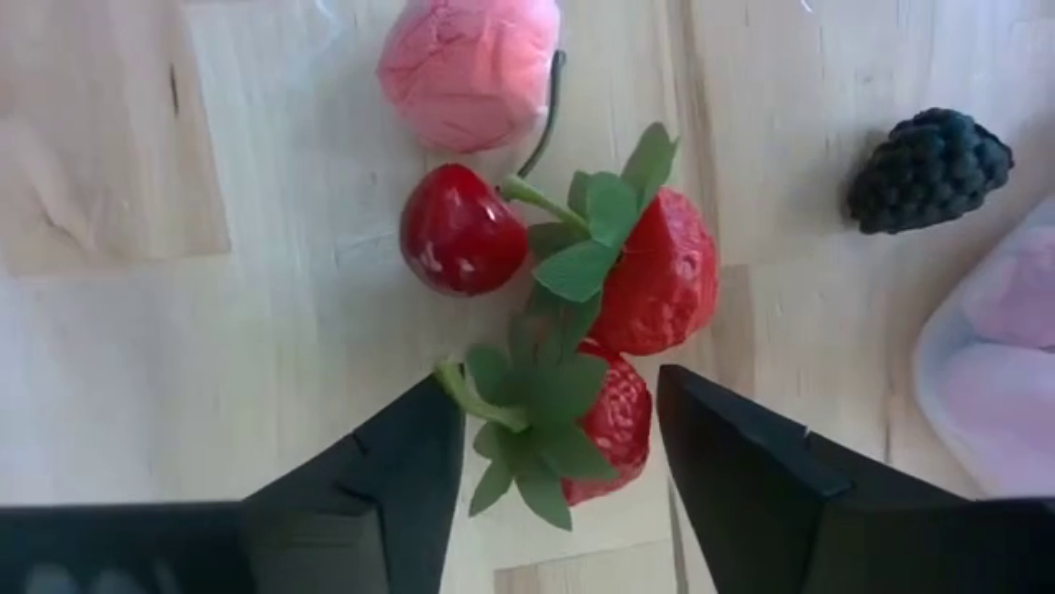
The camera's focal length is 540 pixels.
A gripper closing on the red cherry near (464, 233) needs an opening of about 0.024 metres.
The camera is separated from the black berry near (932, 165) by 0.106 metres.
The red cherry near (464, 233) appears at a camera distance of 0.096 metres.
